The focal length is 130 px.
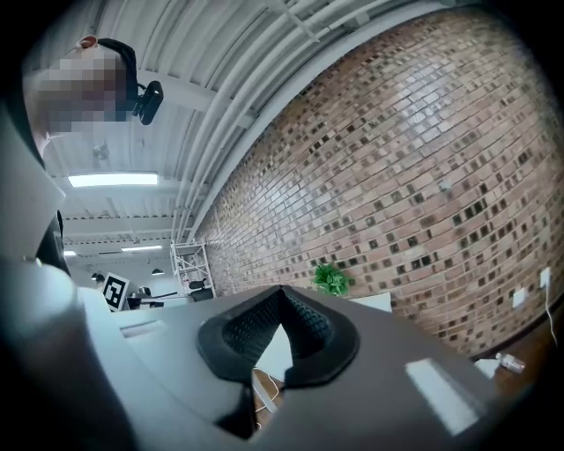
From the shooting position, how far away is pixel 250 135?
4.437 ft

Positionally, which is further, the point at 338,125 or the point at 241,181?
the point at 241,181

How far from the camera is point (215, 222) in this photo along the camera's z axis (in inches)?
80.56

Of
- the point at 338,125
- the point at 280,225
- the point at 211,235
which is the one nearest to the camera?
the point at 338,125

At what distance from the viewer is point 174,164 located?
1.714 meters

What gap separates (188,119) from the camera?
3.940ft

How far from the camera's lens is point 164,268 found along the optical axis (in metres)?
4.099

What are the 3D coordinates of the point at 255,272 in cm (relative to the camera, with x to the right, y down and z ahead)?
(-29.8, 53.9, 135.7)

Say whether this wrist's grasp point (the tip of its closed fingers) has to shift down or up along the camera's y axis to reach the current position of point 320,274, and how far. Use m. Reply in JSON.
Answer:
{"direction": "down", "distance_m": 0.245}

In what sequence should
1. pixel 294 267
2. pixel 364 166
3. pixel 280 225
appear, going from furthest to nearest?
1. pixel 280 225
2. pixel 294 267
3. pixel 364 166

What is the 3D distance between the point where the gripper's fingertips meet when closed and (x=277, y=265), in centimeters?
107.8

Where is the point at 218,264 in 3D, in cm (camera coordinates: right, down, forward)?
(-106.4, 70.7, 203.8)

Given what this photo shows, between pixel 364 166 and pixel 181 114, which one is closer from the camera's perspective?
pixel 364 166

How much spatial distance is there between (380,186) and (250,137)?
1.388 m

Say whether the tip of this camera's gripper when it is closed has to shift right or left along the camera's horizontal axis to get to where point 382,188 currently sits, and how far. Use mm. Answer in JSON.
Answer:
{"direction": "right", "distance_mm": 529}

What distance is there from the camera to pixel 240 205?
1.506m

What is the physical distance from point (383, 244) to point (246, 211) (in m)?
1.267

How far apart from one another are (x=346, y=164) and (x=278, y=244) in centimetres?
79.1

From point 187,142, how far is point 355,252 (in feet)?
7.693

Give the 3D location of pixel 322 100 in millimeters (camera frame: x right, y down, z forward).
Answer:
(299, -909, 770)

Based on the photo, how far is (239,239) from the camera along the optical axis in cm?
154.3

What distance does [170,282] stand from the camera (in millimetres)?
4100

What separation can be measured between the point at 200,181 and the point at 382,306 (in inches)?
94.14

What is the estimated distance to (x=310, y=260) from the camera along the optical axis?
2.987ft

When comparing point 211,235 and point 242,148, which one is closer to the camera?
point 242,148

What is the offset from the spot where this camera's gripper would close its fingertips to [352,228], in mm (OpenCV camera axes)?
(409, -17, 609)

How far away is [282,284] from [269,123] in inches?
60.56
